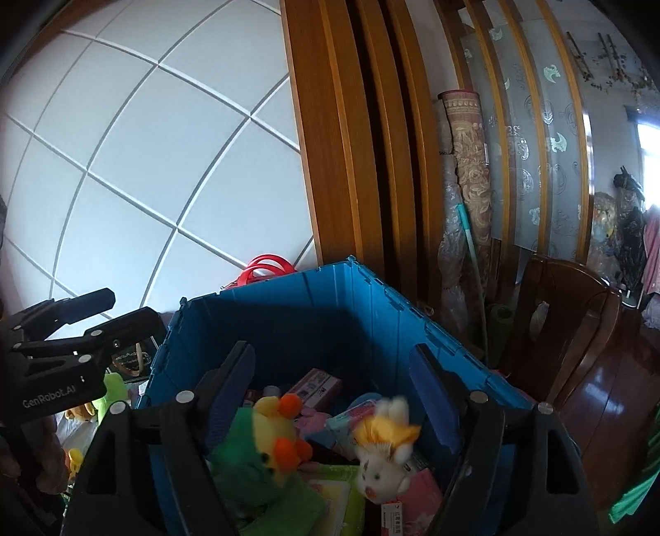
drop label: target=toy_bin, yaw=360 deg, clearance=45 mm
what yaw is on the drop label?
The yaw on the label is 360 deg.
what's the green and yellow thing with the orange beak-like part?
It's a plush toy that looks like a duck.
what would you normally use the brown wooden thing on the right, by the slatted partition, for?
sitting on
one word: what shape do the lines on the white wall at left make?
diamonds
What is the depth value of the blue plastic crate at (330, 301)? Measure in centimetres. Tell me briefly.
60.0 cm, roughly.
